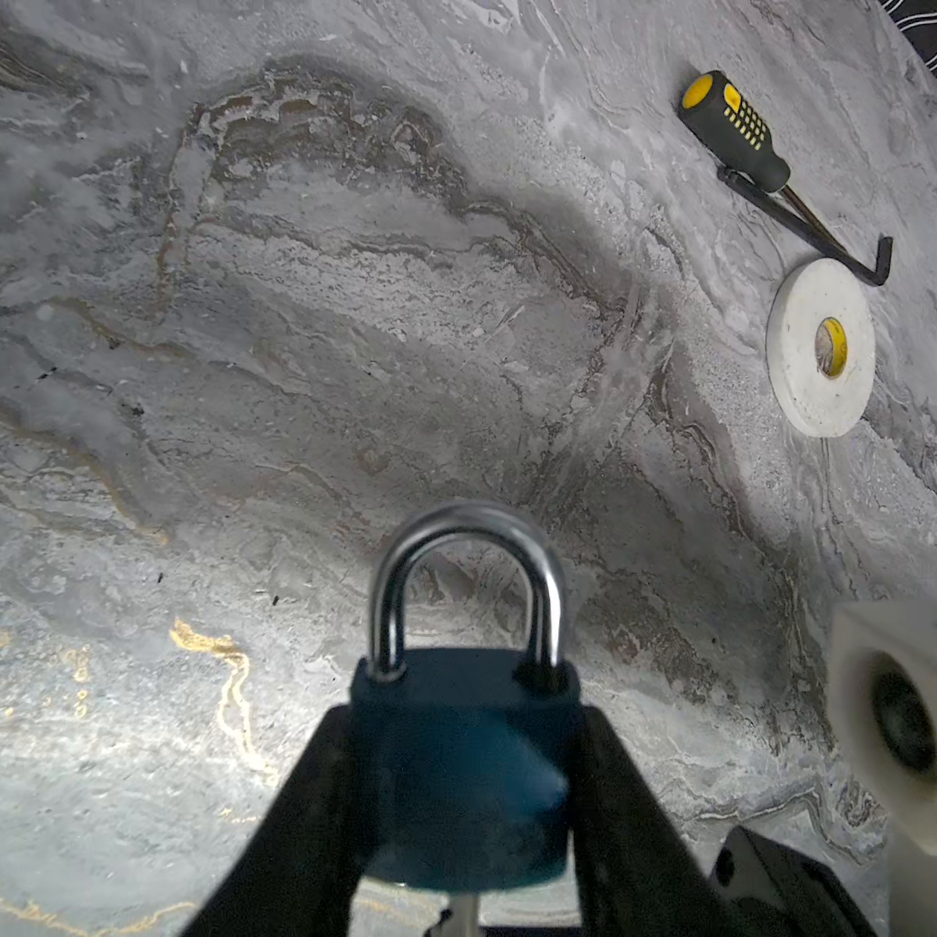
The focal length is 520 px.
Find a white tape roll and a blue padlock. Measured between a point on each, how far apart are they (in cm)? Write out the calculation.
White tape roll: at (821, 340), depth ~ 38.4 cm
Blue padlock: at (462, 717), depth ~ 8.1 cm
Offset in the image plane ~ 28.2 cm
Depth offset = 38.4 - 8.1 = 30.3 cm
Total distance = sqrt(offset in the image plane**2 + depth offset**2) = sqrt(28.2**2 + 30.3**2) = 41.4 cm
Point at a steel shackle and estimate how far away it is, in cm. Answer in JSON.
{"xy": [489, 521], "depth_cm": 8.1}
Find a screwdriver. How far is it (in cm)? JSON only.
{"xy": [717, 115], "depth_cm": 30.3}
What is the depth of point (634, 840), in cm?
6.8
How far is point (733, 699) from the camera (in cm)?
34.1
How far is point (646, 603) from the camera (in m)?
0.306
